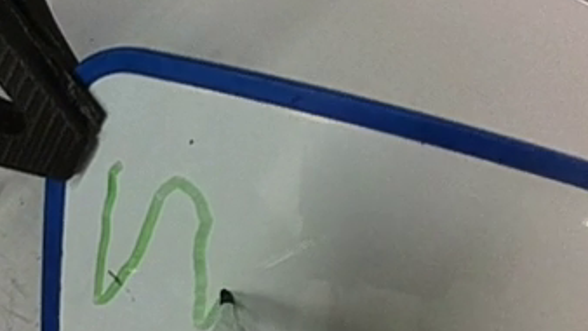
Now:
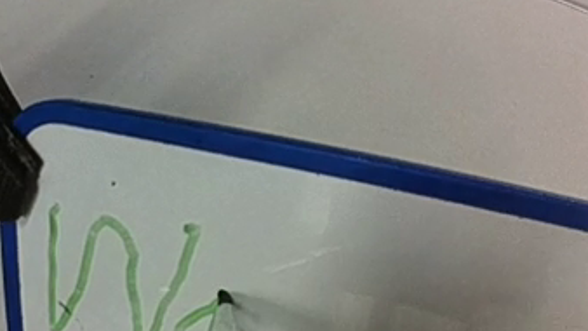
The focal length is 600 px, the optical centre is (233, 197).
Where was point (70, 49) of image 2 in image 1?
[67, 12]
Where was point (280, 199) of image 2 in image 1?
[380, 174]
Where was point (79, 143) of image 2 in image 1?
[151, 96]
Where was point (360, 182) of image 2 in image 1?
[465, 160]
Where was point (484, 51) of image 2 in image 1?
[489, 35]
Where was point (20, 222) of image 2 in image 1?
[71, 181]
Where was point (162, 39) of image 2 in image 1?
[164, 5]
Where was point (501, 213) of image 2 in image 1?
out of view
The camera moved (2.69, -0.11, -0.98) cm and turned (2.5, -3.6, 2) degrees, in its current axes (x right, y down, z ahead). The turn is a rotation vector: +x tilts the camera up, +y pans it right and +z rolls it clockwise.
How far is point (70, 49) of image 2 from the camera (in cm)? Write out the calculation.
Same point in image 1: (67, 12)
Lens distortion: too large to triangulate
Depth ≈ 48.1 cm
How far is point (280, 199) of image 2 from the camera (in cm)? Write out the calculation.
Same point in image 1: (380, 174)
Lens distortion: small
With the camera's turn undone = (380, 174) rotated by (-2.5, 3.6, -2) degrees = (420, 194)
Disparity in x = 420 - 280 = 140 px
Pixels from centre = 420 - 233 = 187 px
Depth = (focal length * move right - pixels from centre * move ahead) / disparity = (600 * 2.69 - 187 * (-0.98)) / 140 = (1614 - (-183.26)) / 140 = 1797.26 / 140 = 12.8 cm
